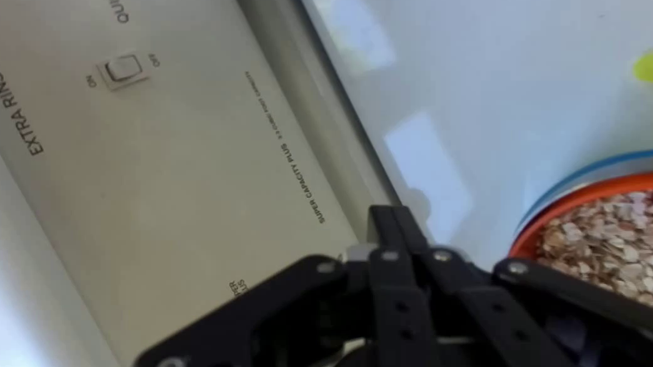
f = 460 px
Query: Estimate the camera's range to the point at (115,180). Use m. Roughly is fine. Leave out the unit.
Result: 0.22
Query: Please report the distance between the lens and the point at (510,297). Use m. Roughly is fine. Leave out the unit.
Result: 0.10
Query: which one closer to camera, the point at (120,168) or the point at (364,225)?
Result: point at (120,168)
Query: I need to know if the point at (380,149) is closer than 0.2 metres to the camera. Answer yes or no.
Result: no
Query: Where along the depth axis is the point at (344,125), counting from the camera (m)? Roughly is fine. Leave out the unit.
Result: 0.30
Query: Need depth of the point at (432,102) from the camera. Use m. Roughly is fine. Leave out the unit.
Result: 0.27
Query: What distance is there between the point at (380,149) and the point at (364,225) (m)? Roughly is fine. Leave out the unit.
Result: 0.05
